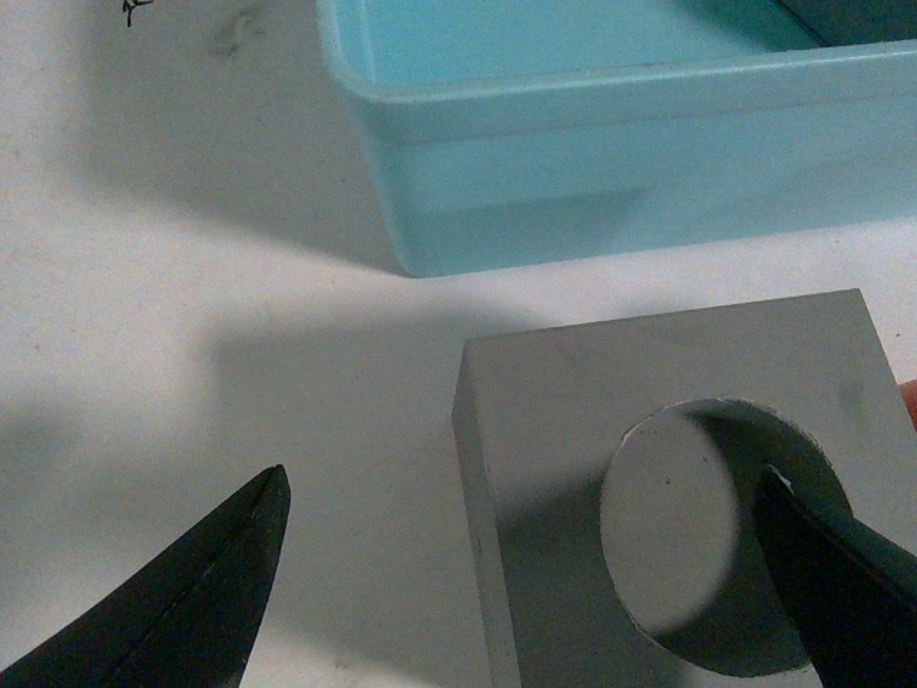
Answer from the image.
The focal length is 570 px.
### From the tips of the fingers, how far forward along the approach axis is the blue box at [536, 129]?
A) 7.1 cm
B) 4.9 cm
B)

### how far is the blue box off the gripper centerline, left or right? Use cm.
0.8 cm to the right

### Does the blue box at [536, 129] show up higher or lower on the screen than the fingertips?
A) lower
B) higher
B)

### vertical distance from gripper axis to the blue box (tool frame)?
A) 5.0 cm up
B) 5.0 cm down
A)

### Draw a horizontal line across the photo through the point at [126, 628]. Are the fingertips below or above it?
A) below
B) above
B)

